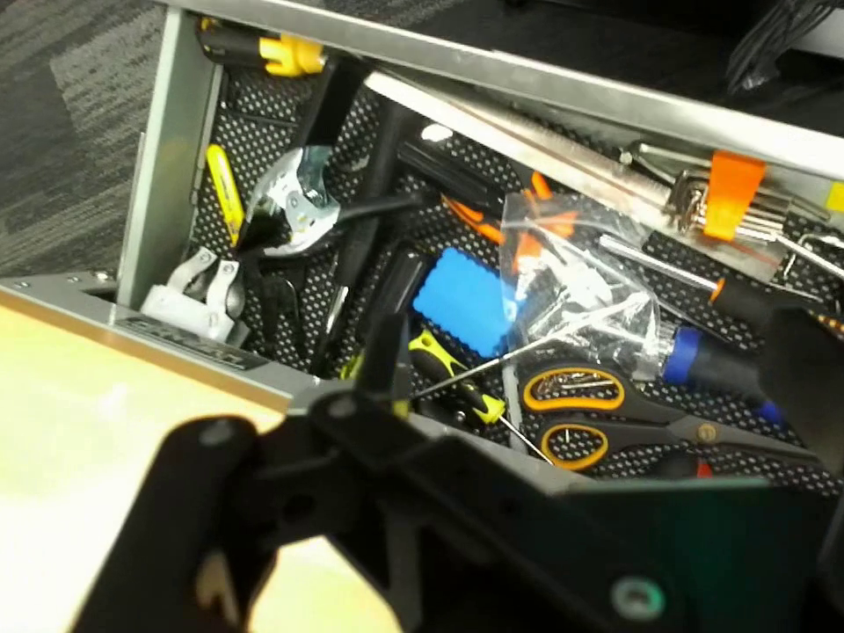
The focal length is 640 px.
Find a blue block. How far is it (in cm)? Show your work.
Location: (465, 300)
Edge pixels: (427, 274), (509, 328)
Apparent size = √((509 − 427)² + (328 − 274)²) = 98 px
Physical size ≈ 6.7 cm
Distance from the camera = focal length × physical size / apparent size = 640 × 6.7 / 98 = 43.8 cm
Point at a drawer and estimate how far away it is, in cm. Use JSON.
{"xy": [163, 168], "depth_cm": 46.4}
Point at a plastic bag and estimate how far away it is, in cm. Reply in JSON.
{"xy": [585, 289], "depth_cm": 40.8}
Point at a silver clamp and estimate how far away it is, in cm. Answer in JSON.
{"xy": [298, 203], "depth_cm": 43.8}
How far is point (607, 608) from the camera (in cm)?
6.6
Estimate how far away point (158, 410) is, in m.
0.381
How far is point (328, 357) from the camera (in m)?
0.472
